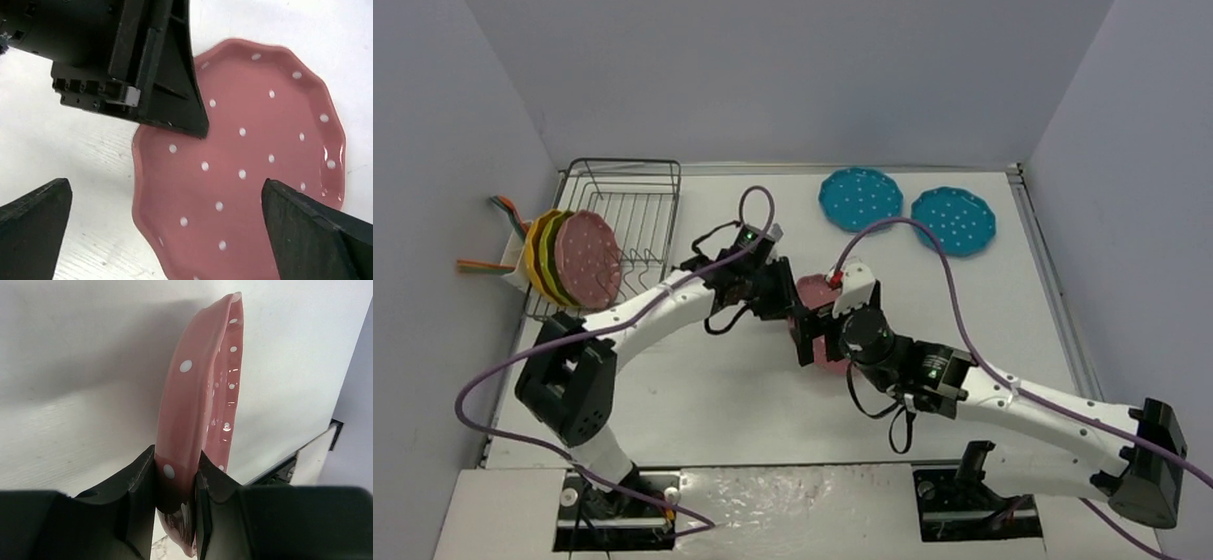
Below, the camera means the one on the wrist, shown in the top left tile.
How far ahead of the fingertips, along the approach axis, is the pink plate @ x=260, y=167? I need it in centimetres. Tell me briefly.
Something like 7.0cm.
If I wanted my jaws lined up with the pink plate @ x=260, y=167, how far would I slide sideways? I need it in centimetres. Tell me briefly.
Around 7.4cm right.
